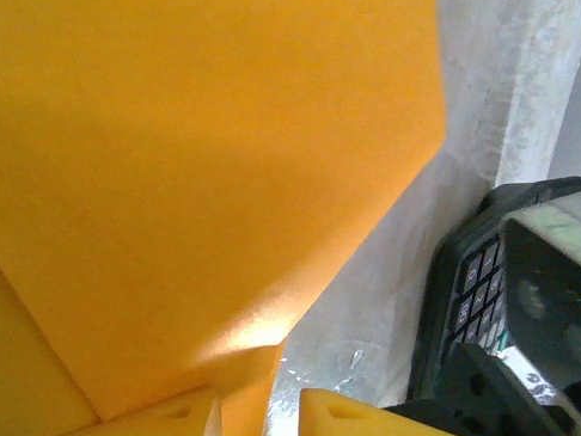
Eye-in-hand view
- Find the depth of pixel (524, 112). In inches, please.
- 11.9 in
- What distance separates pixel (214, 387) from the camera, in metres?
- 0.095 m
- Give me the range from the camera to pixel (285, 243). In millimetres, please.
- 104 mm
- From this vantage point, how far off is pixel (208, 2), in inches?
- 2.8 in
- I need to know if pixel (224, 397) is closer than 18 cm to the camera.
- yes
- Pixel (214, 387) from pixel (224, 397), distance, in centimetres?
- 0.4 cm
